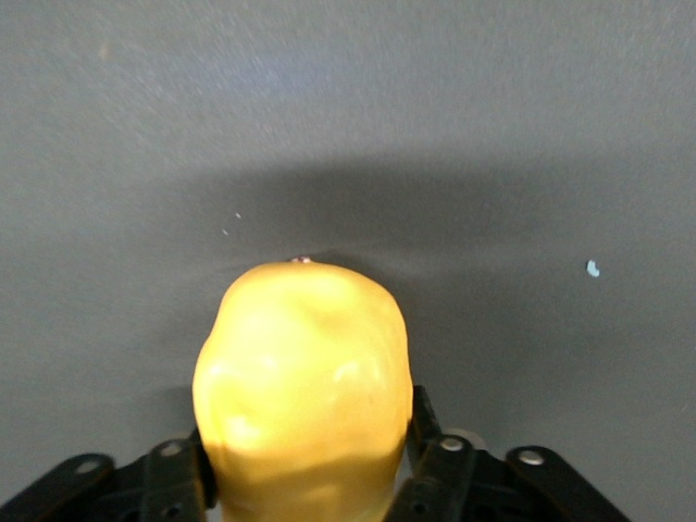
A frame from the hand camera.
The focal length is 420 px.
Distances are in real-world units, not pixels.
The direct distance between pixel (404,183) and pixel (171,282) works out to 8.4cm.
Seen from the camera, pixel (486,463) lies at a depth of 11.2cm.
Pixel (376,16) has a depth from the camera of 12.3cm.
The camera sees pixel (404,183) at a depth of 13.7cm.
Pixel (250,115) and pixel (486,463) are 12.1cm apart.
